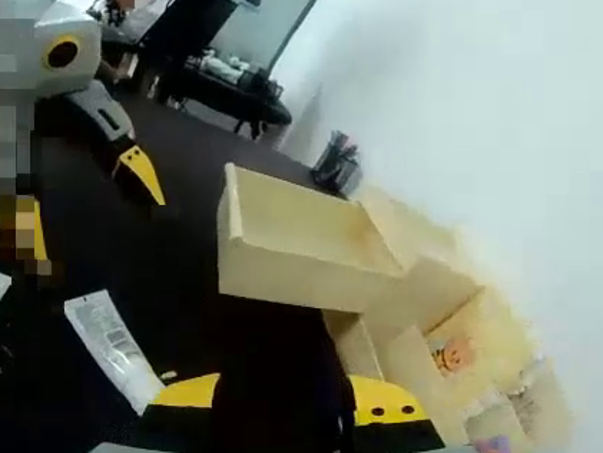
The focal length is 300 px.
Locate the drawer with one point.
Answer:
(292, 247)

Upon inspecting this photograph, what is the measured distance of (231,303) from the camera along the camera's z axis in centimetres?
29.2

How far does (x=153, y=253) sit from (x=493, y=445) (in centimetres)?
36.0

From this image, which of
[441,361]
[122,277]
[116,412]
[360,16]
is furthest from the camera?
[360,16]

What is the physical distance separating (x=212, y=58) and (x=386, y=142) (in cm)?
109.4

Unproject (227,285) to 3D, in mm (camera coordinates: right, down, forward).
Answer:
(-58, 46, 229)

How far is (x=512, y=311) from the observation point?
0.855ft

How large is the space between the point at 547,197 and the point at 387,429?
429mm

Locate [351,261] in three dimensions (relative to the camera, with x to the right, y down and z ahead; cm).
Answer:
(5.7, 4.0, 34.0)

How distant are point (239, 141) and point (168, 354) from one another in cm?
59.5

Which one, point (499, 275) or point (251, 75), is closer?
point (499, 275)

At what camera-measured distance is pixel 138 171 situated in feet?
0.629

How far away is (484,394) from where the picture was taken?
23.7 centimetres

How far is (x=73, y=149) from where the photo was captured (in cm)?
32.6

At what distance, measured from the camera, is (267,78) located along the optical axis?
1.348 m

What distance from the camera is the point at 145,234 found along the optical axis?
0.295m

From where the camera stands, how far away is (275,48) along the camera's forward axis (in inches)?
85.51

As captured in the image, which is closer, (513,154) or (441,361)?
(441,361)
